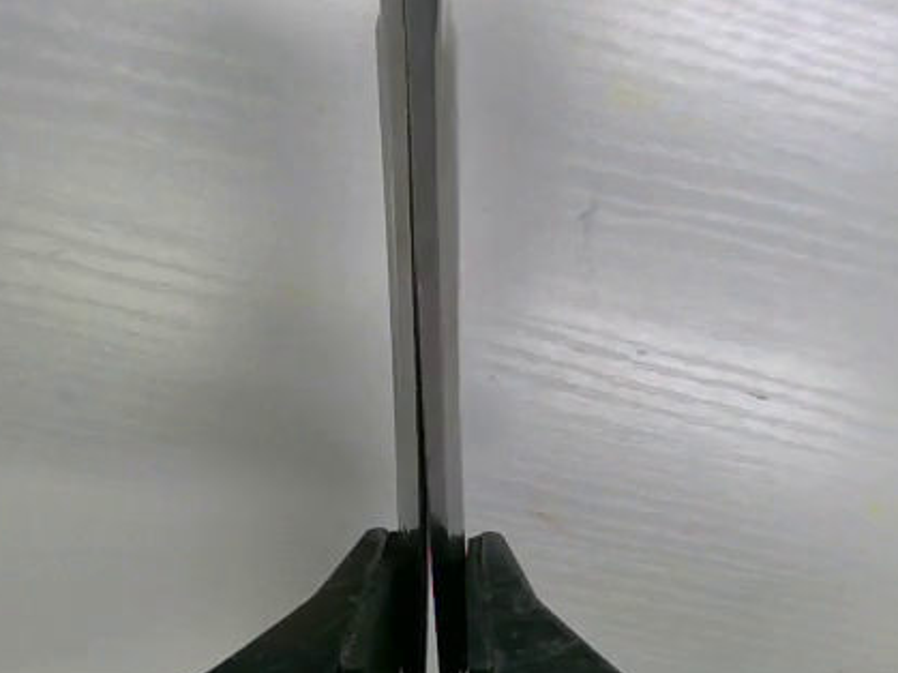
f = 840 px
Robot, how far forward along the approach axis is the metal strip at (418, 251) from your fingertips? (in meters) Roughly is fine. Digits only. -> 0.05
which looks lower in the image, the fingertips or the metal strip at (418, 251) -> the fingertips
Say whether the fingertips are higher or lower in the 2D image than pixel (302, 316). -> lower
